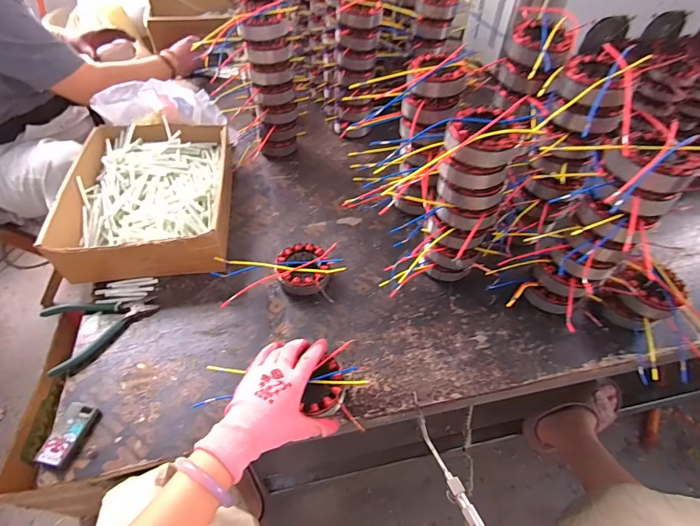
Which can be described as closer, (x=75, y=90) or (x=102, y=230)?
(x=102, y=230)

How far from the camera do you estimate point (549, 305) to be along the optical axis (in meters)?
0.574

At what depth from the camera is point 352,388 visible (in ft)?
1.642

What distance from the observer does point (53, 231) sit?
545 mm

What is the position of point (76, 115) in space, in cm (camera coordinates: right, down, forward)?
(-67.0, -36.0, 92.3)

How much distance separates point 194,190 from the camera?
648mm

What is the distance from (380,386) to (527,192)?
0.377 metres

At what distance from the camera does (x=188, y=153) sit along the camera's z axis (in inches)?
28.56

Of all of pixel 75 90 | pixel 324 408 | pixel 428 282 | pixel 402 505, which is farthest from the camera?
pixel 402 505

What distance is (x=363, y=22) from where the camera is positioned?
0.709m

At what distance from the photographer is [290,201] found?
74.1 cm

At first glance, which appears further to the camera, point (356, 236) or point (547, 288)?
point (356, 236)

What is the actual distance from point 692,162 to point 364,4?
0.594 metres

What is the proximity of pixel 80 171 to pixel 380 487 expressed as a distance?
0.917 metres

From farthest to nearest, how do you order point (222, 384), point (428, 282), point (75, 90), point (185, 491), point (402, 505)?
point (402, 505) > point (75, 90) > point (428, 282) > point (222, 384) > point (185, 491)

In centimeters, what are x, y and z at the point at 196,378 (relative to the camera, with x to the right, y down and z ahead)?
(-20.4, 15.4, 50.2)

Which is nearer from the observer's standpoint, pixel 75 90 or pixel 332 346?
pixel 332 346

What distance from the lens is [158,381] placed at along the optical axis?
0.497m

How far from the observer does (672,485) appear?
2.923ft

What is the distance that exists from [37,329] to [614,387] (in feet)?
5.183

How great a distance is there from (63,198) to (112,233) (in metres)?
0.083

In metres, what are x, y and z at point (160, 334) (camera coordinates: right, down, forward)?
(-0.273, 0.103, 0.542)

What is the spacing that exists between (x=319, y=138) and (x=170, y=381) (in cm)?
61.2
